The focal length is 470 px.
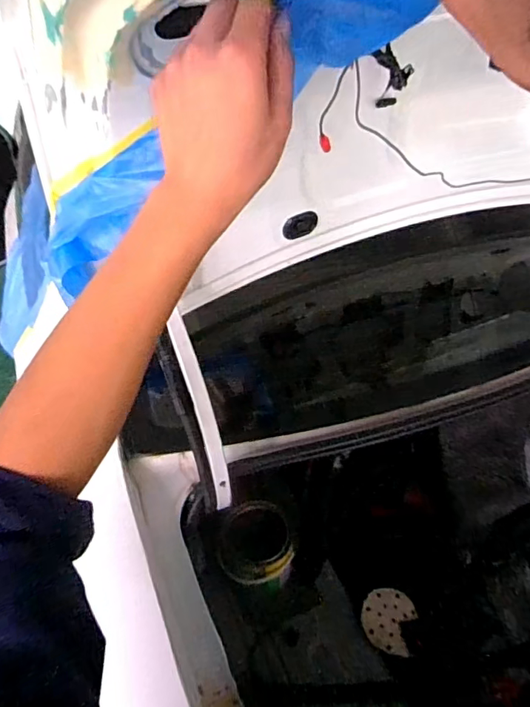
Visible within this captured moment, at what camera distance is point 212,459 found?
601mm

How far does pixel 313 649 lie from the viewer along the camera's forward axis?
107.3 cm

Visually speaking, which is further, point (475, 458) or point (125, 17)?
point (475, 458)

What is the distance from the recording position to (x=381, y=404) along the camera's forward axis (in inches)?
47.61

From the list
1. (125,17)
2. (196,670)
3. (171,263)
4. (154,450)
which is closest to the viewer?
(171,263)

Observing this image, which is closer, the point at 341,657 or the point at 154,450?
the point at 154,450

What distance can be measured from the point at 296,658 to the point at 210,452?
73.9 centimetres

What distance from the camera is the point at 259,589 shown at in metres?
1.101

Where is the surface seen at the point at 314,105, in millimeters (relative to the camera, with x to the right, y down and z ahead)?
(58, -291, 549)

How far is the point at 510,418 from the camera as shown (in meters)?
1.109

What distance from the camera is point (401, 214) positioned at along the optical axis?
711 millimetres

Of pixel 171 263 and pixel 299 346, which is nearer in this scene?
pixel 171 263

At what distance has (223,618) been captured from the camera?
1.054 metres

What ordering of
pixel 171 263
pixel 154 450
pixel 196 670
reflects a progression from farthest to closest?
pixel 154 450, pixel 196 670, pixel 171 263

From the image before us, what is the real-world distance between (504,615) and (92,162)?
127.2 cm

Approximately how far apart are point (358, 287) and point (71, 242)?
2.443ft

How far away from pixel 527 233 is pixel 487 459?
0.545 m

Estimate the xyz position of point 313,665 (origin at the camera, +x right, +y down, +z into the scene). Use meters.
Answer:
(0.110, 0.703, 1.054)

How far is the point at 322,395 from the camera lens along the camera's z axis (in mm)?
1166

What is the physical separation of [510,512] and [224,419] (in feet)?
2.419

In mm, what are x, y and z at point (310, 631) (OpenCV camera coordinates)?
(105, 648, 1091)

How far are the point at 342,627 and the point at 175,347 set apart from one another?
2.904 ft

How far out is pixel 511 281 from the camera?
1141mm
